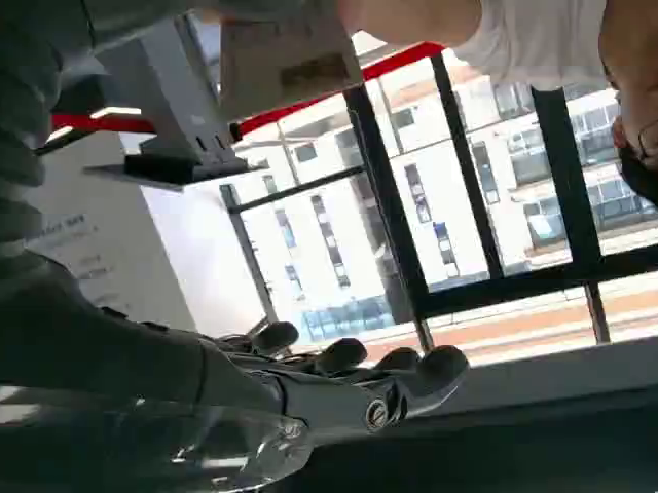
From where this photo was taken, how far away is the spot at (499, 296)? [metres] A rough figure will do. That's 2.94 metres.
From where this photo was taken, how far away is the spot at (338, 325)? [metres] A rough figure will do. That's 3.57 metres.
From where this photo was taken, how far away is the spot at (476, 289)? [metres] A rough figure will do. That's 3.00 metres.
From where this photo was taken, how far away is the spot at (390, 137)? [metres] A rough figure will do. That's 3.20 metres.
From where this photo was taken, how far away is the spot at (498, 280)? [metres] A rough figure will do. That's 2.96 metres.
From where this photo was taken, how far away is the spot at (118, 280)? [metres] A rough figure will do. That's 2.86 metres.
